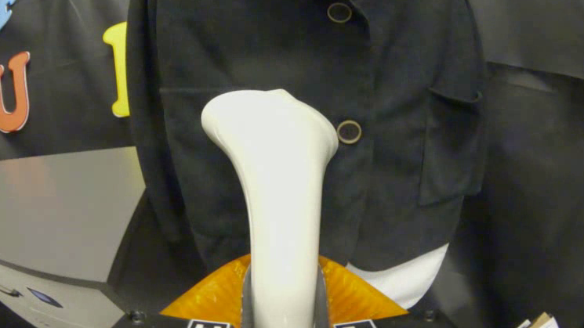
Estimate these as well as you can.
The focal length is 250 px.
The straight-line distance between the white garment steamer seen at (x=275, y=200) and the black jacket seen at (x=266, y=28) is six inches.
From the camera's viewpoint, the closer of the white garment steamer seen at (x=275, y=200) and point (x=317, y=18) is the white garment steamer seen at (x=275, y=200).
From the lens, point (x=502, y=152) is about seventeen inches away.
